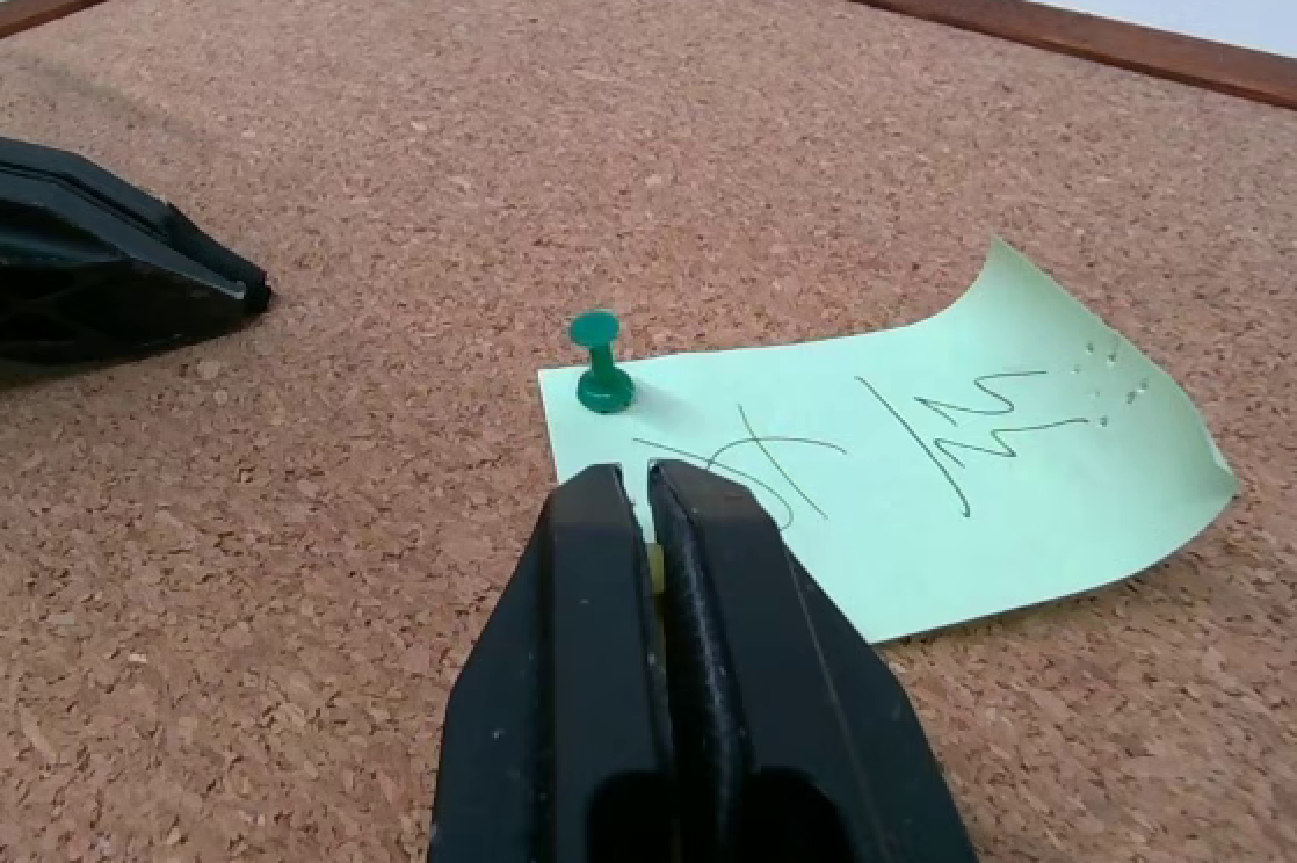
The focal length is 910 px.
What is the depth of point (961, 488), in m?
0.109
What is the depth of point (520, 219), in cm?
16.3
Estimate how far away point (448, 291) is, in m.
0.149
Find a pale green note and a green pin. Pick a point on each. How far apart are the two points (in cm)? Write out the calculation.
Pale green note: at (987, 458), depth ≈ 11.2 cm
Green pin: at (606, 388), depth ≈ 12.7 cm
Difference in the image plane ≈ 4.7 cm
Depth difference = 12.7 - 11.2 = 1.5 cm
Total distance = sqrt(difference in the image plane^2 + depth difference^2) = sqrt(4.7^2 + 1.5^2) = 4.9 cm
